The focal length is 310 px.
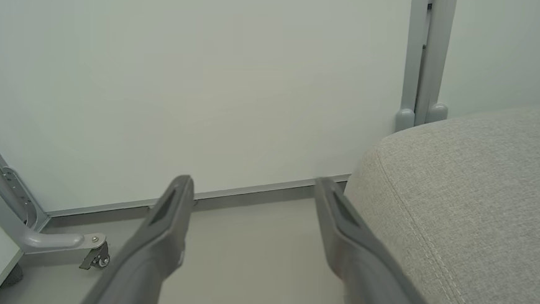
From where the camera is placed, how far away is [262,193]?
35.04 inches

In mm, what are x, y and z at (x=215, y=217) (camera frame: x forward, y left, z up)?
(827, 150, -183)

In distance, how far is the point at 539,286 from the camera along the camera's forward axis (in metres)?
0.22

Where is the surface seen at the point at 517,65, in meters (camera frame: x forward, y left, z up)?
(0.663, -0.512, 0.179)

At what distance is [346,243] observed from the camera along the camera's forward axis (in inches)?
3.25

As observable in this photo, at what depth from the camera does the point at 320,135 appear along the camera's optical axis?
72.7 cm

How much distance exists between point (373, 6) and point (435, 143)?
13.25 inches

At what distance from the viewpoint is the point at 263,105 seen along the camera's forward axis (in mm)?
682

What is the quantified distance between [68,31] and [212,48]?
0.29 metres

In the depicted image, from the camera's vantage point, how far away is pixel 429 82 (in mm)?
675

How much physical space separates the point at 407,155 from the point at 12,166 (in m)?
0.90

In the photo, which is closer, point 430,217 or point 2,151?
point 430,217

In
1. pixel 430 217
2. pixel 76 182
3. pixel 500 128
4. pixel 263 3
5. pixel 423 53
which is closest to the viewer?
pixel 430 217

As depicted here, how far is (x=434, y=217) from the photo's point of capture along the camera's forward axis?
300mm

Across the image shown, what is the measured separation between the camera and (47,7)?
54.2 centimetres

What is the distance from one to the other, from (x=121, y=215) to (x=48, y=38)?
521 millimetres

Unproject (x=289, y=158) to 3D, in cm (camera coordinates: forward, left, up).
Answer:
(75.8, -4.6, -1.8)

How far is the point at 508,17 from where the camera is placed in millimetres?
611

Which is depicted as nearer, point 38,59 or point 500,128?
point 500,128

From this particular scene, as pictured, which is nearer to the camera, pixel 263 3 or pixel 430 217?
pixel 430 217

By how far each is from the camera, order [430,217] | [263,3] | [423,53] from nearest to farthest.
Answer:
[430,217]
[263,3]
[423,53]

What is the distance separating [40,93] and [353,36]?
0.68 metres

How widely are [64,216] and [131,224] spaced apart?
264 millimetres
